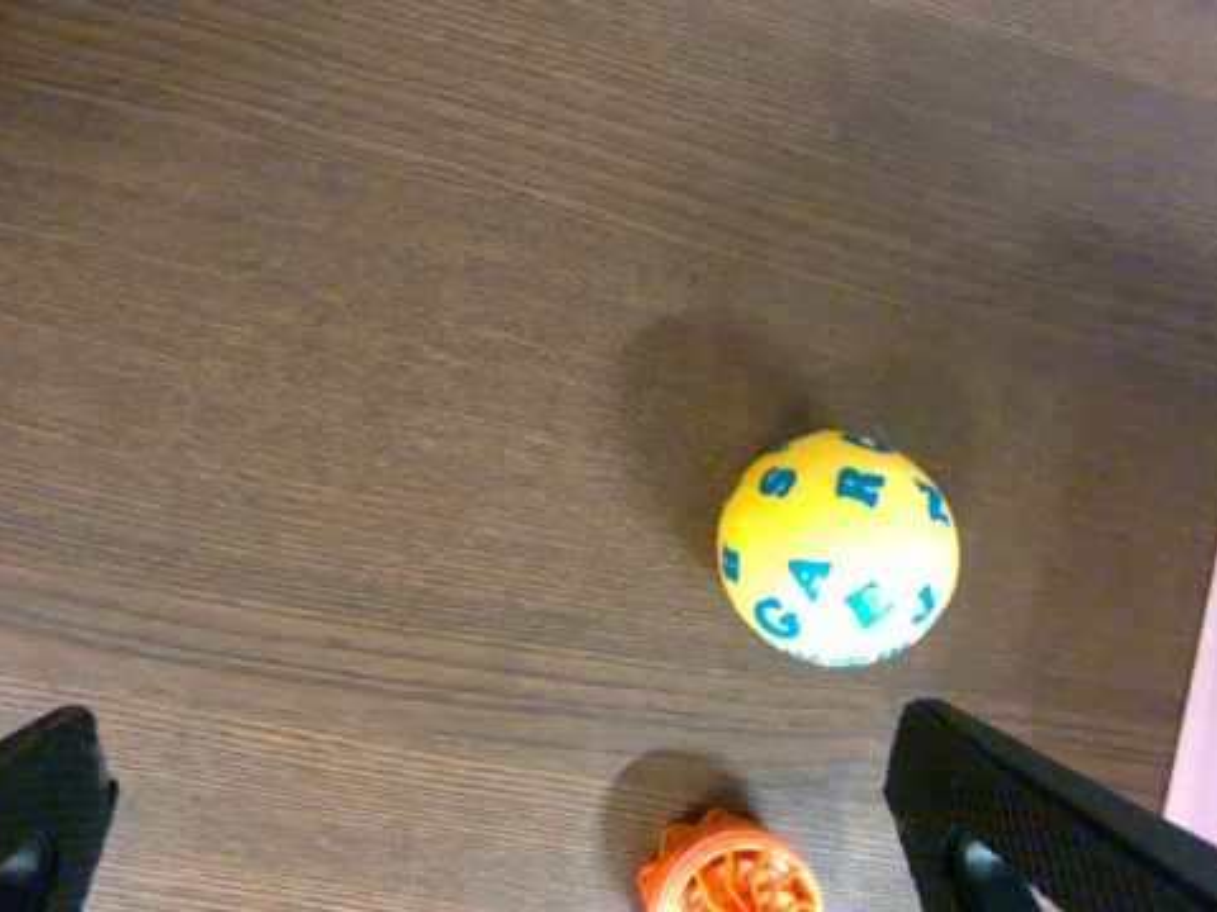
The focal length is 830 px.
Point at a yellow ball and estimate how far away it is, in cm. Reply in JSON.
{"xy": [840, 545], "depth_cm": 21.1}
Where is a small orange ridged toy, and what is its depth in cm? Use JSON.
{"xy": [726, 870], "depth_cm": 24.1}
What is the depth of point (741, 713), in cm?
26.9
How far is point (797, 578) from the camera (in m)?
0.215
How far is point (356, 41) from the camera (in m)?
0.266
